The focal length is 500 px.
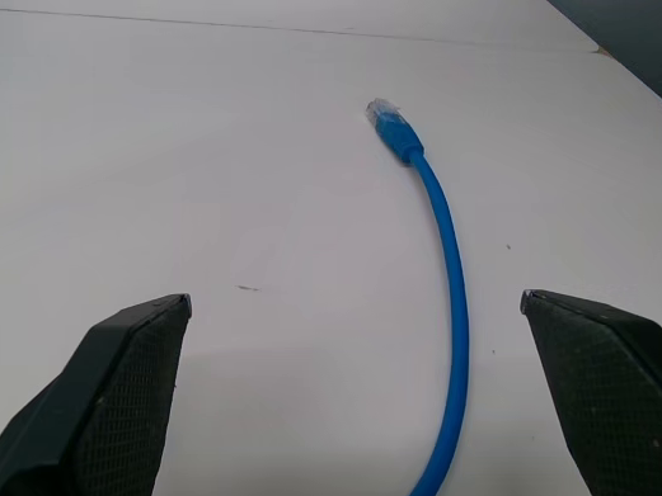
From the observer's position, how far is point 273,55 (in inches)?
11.15

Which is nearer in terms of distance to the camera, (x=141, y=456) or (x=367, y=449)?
(x=141, y=456)

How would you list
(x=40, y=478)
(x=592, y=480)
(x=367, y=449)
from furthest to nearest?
(x=367, y=449) > (x=592, y=480) > (x=40, y=478)

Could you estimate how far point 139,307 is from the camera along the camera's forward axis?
3.43 inches

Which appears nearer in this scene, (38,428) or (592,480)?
(38,428)

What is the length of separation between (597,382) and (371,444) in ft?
0.222

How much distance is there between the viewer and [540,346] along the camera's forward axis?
0.098 metres

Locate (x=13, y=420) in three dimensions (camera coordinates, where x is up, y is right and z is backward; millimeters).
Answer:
(-21, -39, -58)

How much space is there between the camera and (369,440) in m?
0.130

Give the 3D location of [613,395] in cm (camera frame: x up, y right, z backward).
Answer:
(-2.2, 4.1, -7.4)

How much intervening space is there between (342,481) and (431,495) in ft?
0.072

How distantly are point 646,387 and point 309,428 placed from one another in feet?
0.268

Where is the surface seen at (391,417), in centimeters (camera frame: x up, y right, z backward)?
(-4.6, 1.7, -13.6)

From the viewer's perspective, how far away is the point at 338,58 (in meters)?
0.291

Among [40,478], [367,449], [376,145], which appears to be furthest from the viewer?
[376,145]

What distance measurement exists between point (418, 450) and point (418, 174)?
0.416ft

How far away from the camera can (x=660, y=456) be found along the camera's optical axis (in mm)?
65

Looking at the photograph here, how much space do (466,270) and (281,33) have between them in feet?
0.656

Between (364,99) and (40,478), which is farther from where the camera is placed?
(364,99)

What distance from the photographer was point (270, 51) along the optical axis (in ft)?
0.935

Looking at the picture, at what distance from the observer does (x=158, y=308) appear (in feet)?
0.285

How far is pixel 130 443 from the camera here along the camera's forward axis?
2.70 inches
